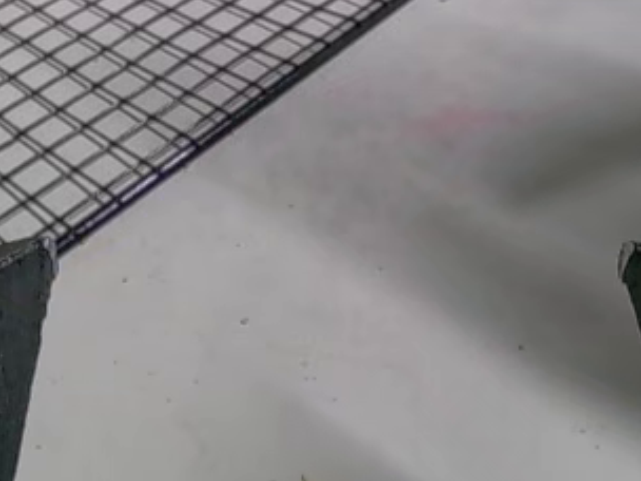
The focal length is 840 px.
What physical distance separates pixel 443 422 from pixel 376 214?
5.3 cm

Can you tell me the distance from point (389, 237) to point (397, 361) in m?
0.03

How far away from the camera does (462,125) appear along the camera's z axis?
205 mm

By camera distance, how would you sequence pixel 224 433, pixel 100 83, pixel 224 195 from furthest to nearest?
pixel 100 83 → pixel 224 195 → pixel 224 433

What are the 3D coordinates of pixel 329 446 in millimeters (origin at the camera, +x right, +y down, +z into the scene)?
(2, 36, 148)

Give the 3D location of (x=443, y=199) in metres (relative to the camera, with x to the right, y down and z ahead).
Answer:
(0.027, -0.009, 0.187)

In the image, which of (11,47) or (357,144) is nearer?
(357,144)

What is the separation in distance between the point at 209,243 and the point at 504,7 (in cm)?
11.7

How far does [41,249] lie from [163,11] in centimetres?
17.1

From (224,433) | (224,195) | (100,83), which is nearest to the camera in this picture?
(224,433)

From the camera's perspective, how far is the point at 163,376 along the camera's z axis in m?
0.16

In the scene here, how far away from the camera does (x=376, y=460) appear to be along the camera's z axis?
0.478ft

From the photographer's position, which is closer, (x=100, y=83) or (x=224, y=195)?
(x=224, y=195)

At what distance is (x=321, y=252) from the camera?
0.589 feet

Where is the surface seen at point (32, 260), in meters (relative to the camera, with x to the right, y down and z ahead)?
(-0.034, 0.002, 0.097)

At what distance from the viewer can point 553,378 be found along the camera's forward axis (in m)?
0.15

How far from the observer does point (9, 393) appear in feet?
0.28

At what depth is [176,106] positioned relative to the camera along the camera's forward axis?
22.0 centimetres

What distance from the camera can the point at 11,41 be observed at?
0.25 m

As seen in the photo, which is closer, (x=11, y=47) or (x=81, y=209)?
(x=81, y=209)

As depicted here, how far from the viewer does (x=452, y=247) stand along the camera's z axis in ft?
0.58

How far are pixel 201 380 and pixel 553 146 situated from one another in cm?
9.8
